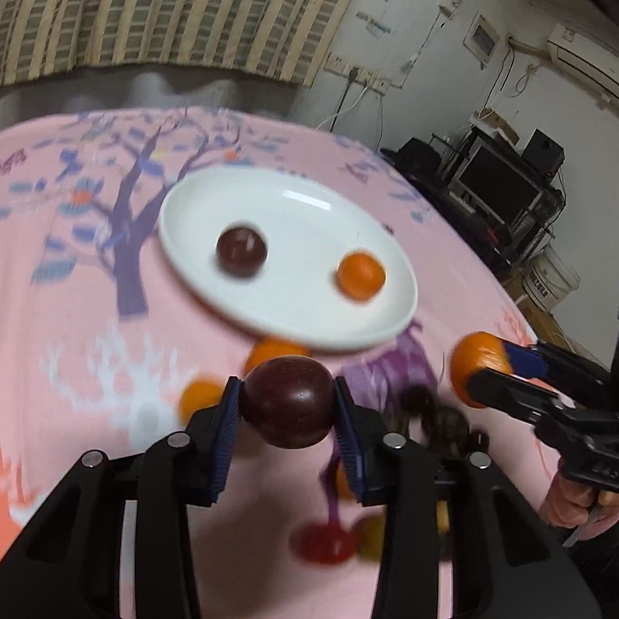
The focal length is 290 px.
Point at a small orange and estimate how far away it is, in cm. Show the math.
Pixel: (359, 276)
Edges: (348, 298), (372, 255)
Size in the image = sqrt((372 - 348)^2 + (298 - 255)^2) = 49 px
Physical size: about 4.5 cm
Distance = focal length * physical size / size in the image = 290 * 4.5 / 49 = 26.6 cm
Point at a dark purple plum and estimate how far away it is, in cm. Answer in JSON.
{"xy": [288, 403], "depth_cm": 10.0}
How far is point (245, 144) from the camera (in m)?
0.437
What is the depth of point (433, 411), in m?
0.206
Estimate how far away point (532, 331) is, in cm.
38.1
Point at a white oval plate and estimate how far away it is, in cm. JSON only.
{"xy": [317, 214], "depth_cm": 34.6}
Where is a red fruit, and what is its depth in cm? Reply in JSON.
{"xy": [322, 543], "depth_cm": 11.7}
